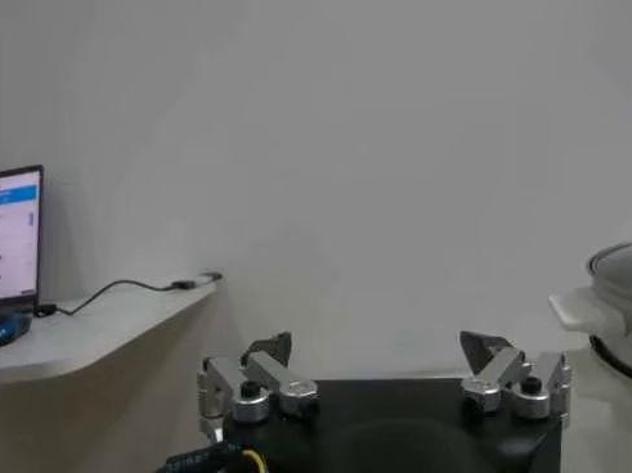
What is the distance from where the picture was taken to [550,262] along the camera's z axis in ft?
2.101

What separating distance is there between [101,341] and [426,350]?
480mm

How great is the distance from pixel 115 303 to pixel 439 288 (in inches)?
19.85

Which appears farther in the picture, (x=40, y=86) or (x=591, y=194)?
(x=40, y=86)

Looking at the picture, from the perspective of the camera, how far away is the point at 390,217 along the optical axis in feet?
2.221

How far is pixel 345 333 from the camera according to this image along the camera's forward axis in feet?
2.358

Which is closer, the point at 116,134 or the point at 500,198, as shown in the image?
the point at 500,198

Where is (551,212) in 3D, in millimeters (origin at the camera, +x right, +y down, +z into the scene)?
(369, -37, 629)

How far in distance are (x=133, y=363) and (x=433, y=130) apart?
2.182 ft

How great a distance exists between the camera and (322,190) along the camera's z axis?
27.23 inches

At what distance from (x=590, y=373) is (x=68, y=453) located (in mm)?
919

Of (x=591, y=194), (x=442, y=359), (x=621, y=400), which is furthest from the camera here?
(x=442, y=359)

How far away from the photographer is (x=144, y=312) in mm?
577

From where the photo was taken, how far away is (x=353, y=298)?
2.320 ft

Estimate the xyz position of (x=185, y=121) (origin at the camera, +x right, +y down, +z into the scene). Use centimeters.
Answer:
(-21.2, -18.9, 71.9)

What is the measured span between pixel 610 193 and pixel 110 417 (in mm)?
954

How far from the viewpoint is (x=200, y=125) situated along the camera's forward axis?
28.16 inches

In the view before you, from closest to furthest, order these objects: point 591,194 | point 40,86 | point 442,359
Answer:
point 591,194 → point 442,359 → point 40,86

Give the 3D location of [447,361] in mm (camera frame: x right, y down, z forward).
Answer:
(222, 212, 695)

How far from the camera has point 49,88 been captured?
75.6 cm

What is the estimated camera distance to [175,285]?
2.235ft

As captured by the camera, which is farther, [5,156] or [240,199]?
[5,156]

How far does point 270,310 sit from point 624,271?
0.522 metres
